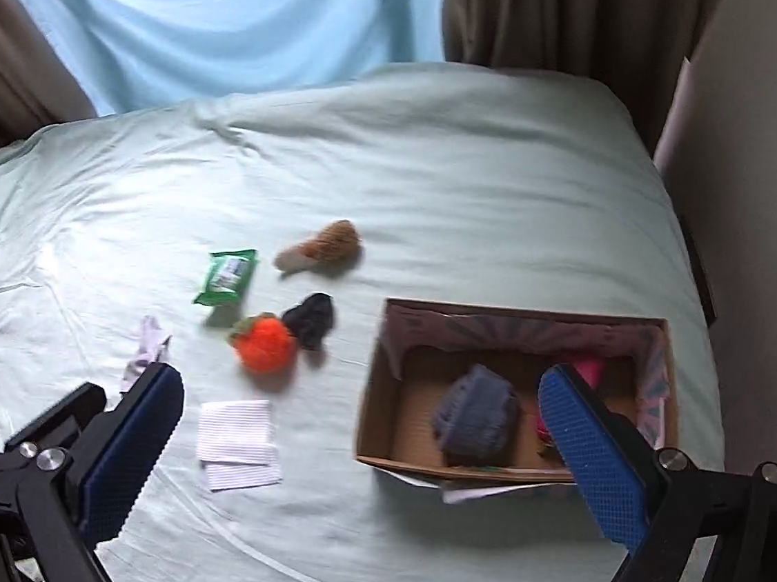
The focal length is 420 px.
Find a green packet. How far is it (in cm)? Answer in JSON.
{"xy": [232, 269], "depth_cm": 57.2}
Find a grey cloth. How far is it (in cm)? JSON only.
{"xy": [473, 422], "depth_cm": 36.9}
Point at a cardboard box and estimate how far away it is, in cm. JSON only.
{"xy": [427, 344], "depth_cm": 46.7}
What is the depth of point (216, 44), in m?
0.996
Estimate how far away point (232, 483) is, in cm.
43.5
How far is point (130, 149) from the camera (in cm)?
83.7
